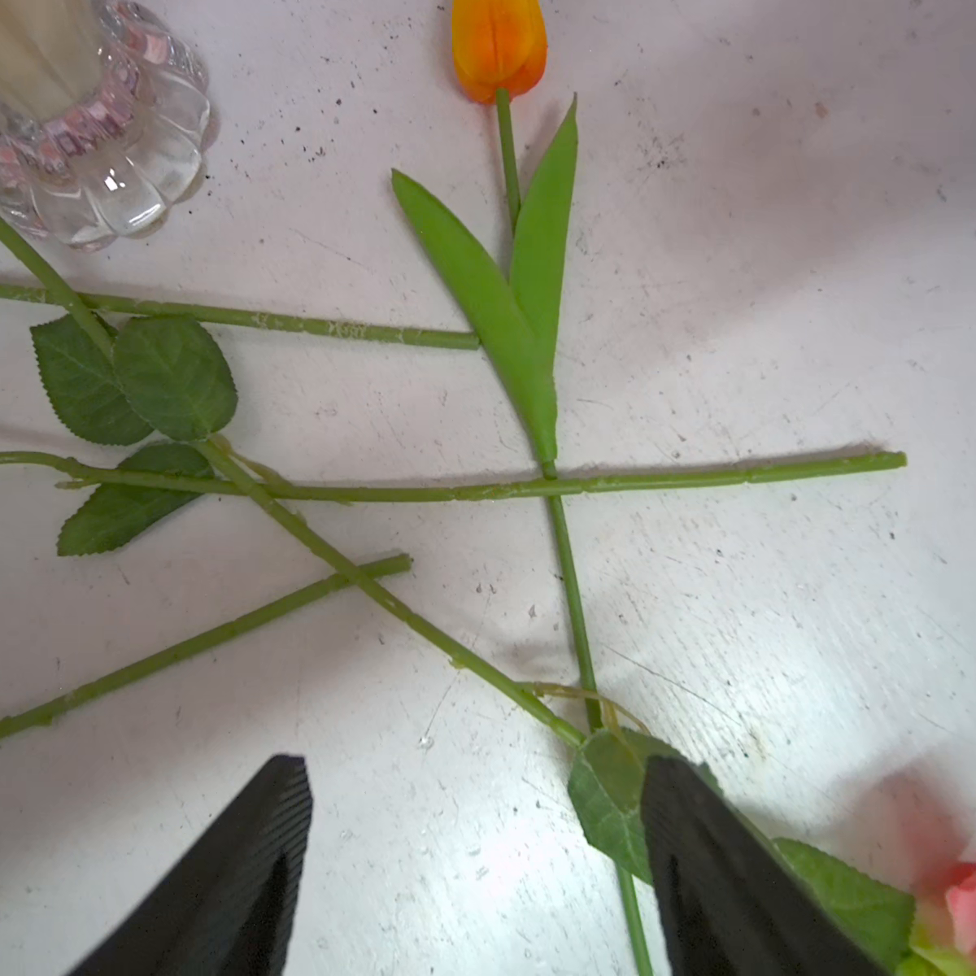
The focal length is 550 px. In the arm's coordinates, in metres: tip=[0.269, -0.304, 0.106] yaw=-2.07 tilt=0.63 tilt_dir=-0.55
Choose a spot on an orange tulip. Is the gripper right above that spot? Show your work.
Orange tulip: at (508, 52)
Going straight down, the gripper lands at: (463, 682)
Offset right in the picture ≈ 0.017 m
Offset up in the picture ≈ 0.204 m
Picture right, in the arm's axes = (cos(yaw), sin(yaw)) = (cos(-2.07), sin(-2.07)) = (-0.479, -0.878)
Picture up, in the arm's axes = (-sin(yaw), cos(yaw)) = (0.878, -0.479)
Move = offset right · picture right + offset up · picture up = 0.017 · (-0.479, -0.878) + 0.204 · (0.878, -0.479) = (0.171, -0.113) m
Goal = tip + move = (0.269, -0.304) + (0.171, -0.113) = (0.440, -0.417) m
Length of the move = √(0.171² + (-0.113)²) = 0.205 m
Lined up (within 0.02 m)? 0.205 ≥ 0.02, so no
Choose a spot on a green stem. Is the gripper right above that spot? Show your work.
Green stem: at (286, 604)
Going straight down, the gripper lands at: (463, 682)
Offset right in the picture ≈ -0.060 m
Offset up in the picture ≈ 0.025 m
Picture right, in the arm's axes = (cos(yaw), sin(yaw)) = (cos(-2.07), sin(-2.07)) = (-0.479, -0.878)
Picture up, in the arm's axes = (-sin(yaw), cos(yaw)) = (0.878, -0.479)
Move = offset right · picture right + offset up · picture up = -0.060 · (-0.479, -0.878) + 0.025 · (0.878, -0.479) = (0.051, 0.041) m
Goal = tip + move = (0.269, -0.304) + (0.051, 0.041) = (0.320, -0.263) m
Length of the move = √(0.051² + 0.041²) = 0.065 m
Lined up (within 0.02 m)? 0.065 ≥ 0.02, so no
